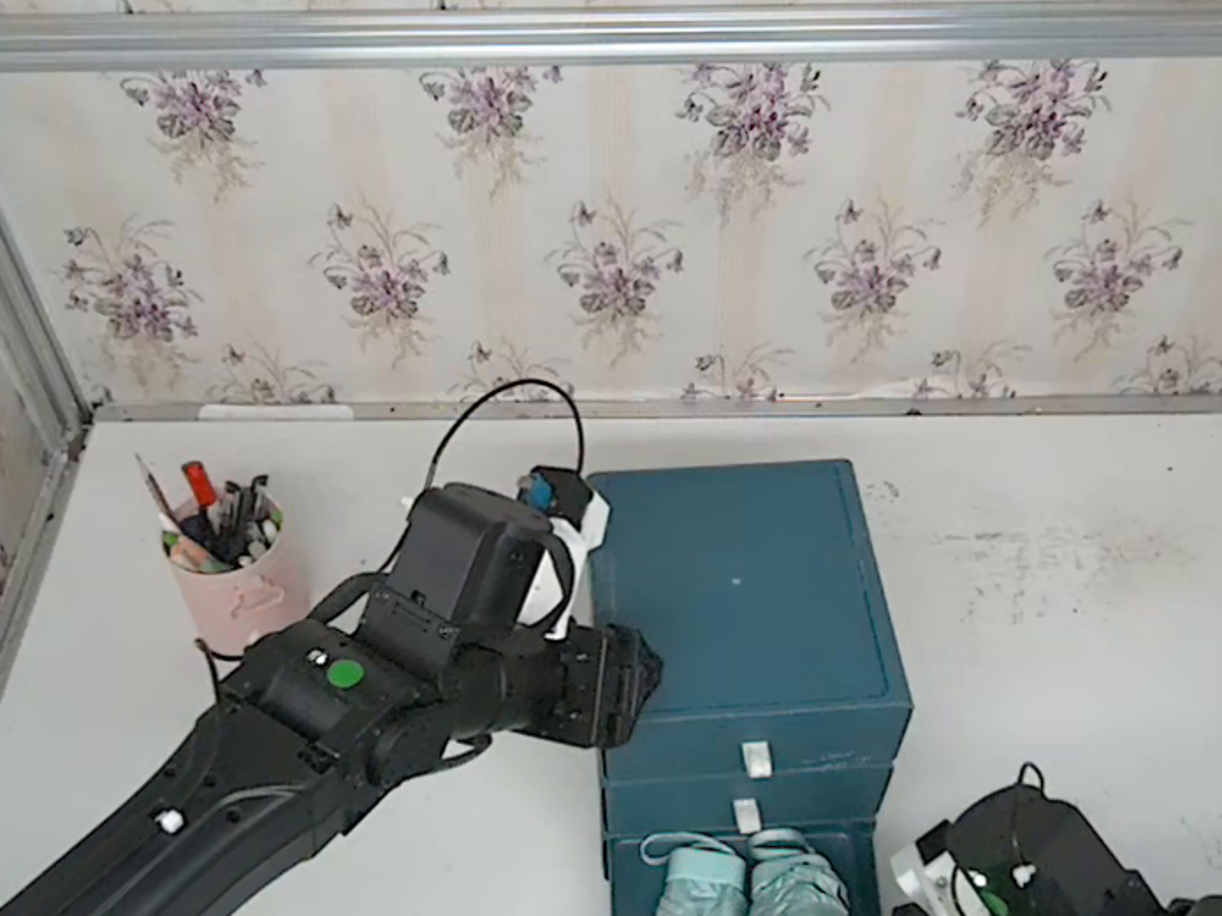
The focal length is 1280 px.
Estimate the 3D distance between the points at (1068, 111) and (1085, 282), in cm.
18.4
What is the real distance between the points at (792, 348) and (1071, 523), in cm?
30.7
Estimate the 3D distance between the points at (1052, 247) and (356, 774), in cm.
86.8
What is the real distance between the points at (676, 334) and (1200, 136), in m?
0.478
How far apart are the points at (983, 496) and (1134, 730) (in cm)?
26.5
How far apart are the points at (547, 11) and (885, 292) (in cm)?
40.6
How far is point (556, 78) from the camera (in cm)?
102.8
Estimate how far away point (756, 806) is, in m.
0.837
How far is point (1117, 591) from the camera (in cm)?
110.8
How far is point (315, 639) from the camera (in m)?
0.562
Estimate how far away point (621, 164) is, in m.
1.085
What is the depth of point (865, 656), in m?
0.786
